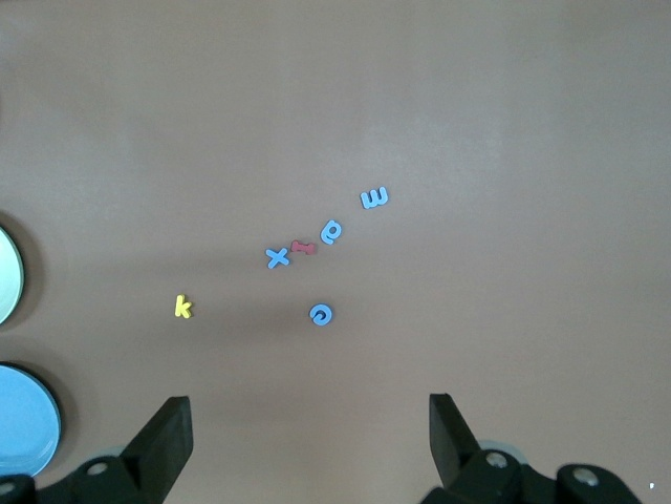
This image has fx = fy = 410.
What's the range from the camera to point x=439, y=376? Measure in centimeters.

Around 63 cm

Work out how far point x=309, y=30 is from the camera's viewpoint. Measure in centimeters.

Around 57 cm

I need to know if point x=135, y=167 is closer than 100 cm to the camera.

Yes

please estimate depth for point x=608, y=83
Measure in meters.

Around 0.57 m

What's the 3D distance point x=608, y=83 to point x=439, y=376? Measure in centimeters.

Around 49 cm

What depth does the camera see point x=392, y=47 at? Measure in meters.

Around 0.57 m

